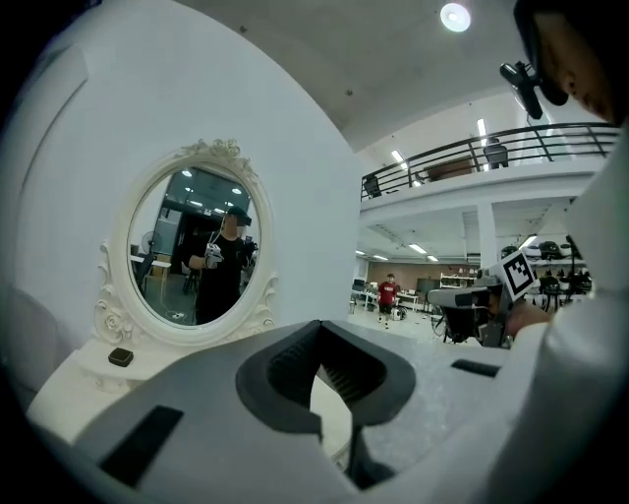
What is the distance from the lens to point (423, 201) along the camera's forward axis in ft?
6.83

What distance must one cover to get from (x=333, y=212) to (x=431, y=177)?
2.84 metres

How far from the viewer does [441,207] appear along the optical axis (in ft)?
5.99

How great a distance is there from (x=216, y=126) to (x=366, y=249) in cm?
535.7

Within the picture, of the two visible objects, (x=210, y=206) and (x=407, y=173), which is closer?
(x=210, y=206)

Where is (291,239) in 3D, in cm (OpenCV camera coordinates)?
(-10.9, -3.9, 62.4)

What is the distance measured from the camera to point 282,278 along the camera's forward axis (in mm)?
595

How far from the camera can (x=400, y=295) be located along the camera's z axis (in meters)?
5.33

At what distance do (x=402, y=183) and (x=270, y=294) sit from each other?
3149 mm

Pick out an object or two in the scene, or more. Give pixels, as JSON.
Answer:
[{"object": "mirror", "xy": [192, 245]}]

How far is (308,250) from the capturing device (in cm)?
68.3

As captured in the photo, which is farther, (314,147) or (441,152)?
(441,152)

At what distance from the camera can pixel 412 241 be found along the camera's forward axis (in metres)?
4.19

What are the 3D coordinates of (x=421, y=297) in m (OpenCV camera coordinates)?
(4.284, 2.019, 5.193)

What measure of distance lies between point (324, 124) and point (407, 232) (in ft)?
12.56

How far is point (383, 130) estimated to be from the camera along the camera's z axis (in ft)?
10.25

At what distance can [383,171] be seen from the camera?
295.8cm

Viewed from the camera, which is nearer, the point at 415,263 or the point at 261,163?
the point at 261,163
